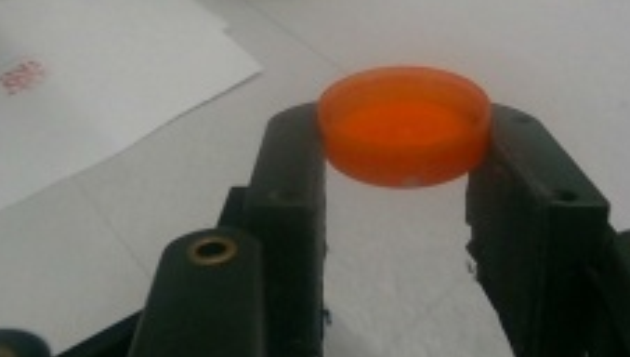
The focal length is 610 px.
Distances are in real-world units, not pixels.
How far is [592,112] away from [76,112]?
0.553 ft

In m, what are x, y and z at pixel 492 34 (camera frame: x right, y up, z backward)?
(0.067, 0.054, -0.222)

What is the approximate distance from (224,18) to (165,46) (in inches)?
1.01

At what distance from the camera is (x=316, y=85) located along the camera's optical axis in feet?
0.673

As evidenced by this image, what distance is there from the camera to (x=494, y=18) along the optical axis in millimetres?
229

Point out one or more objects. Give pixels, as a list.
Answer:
- orange cap [402, 124]

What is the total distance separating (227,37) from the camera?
0.222 m

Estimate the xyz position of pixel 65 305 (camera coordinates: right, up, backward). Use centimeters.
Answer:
(-6.1, -3.1, -15.5)

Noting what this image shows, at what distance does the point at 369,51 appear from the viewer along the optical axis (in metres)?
0.216

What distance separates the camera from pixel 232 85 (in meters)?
0.205

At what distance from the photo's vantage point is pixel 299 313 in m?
0.071

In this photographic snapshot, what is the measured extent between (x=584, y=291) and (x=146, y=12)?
20.5 cm

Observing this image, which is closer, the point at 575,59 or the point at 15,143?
the point at 15,143

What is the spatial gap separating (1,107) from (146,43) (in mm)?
52

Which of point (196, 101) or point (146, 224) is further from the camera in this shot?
point (196, 101)

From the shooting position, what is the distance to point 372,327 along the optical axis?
0.150 meters

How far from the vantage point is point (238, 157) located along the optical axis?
185mm

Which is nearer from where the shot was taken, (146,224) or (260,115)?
(146,224)
